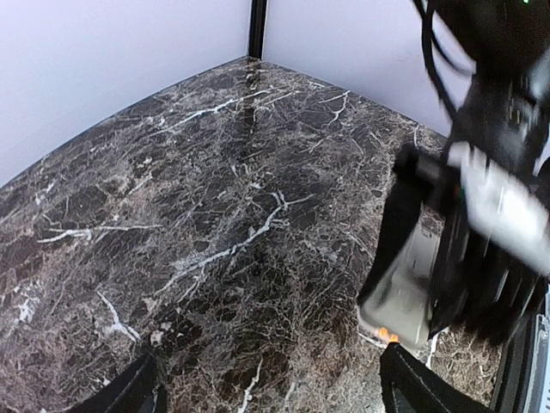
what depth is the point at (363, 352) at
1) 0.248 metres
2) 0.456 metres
1)

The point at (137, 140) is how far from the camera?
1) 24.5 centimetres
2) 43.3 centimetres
2)

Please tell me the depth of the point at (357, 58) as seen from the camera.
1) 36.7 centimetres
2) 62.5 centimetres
2)

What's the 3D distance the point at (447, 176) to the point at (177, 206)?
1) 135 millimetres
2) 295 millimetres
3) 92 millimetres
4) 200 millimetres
2)

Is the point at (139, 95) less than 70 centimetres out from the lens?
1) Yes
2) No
1)

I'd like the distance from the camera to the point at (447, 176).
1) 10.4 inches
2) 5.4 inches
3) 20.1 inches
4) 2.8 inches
2)

